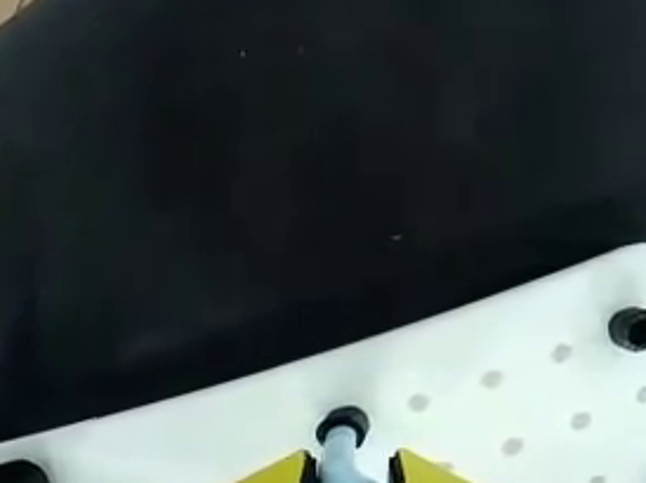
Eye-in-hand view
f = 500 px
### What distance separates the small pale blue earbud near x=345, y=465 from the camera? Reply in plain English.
The small pale blue earbud near x=345, y=465 appears at a camera distance of 9.5 cm.

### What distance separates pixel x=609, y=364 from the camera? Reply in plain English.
Pixel x=609, y=364 appears at a camera distance of 11.2 cm.

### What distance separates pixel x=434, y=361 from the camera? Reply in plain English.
Pixel x=434, y=361 appears at a camera distance of 12.3 cm.

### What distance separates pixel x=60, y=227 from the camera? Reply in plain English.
Pixel x=60, y=227 appears at a camera distance of 16.5 cm.

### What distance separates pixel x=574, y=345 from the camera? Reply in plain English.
Pixel x=574, y=345 appears at a camera distance of 11.5 cm.

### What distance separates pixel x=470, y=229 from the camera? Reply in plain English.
Pixel x=470, y=229 appears at a camera distance of 13.2 cm.

